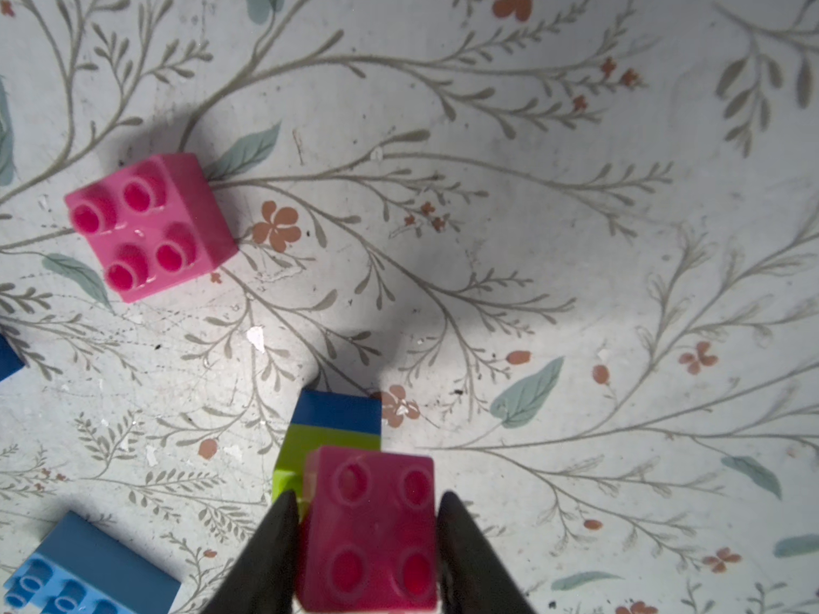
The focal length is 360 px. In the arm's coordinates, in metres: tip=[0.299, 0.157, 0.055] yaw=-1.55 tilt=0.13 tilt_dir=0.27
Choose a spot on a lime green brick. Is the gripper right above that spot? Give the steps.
Lime green brick: pixel (306, 437)
Going straight down, the gripper lands at: (374, 511)
Error right in the image ≈ -0.023 m
Error up in the image ≈ 0.001 m
Image right, in the arm's axes = (cos(yaw), sin(yaw)) = (cos(-1.55), sin(-1.55)) = (0.021, -1.000)
Image up, in the arm's axes = (-sin(yaw), cos(yaw)) = (1.000, 0.021)
Move = error right × image right + error up × image up = -0.023 × (0.021, -1.000) + 0.001 × (1.000, 0.021) = (0.001, 0.023) m
Goal = tip + move = (0.299, 0.157) + (0.001, 0.023) = (0.300, 0.180) m
Length of the move = √(0.001² + 0.023²) = 0.023 m
Lined up (within 0.02 m)? 0.023 ≥ 0.02, so no
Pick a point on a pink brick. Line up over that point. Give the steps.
Pink brick: pixel (148, 219)
Going straight down, the gripper lands at: (374, 511)
Error right in the image ≈ -0.064 m
Error up in the image ≈ 0.066 m
Image right, in the arm's axes = (cos(yaw), sin(yaw)) = (cos(-1.55), sin(-1.55)) = (0.021, -1.000)
Image up, in the arm's axes = (-sin(yaw), cos(yaw)) = (1.000, 0.021)
Move = error right × image right + error up × image up = -0.064 × (0.021, -1.000) + 0.066 × (1.000, 0.021) = (0.065, 0.065) m
Goal = tip + move = (0.299, 0.157) + (0.065, 0.065) = (0.364, 0.222) m
Length of the move = √(0.065² + 0.065²) = 0.092 m
Lined up to begin with (within 0.02 m)? 0.092 ≥ 0.02, so no
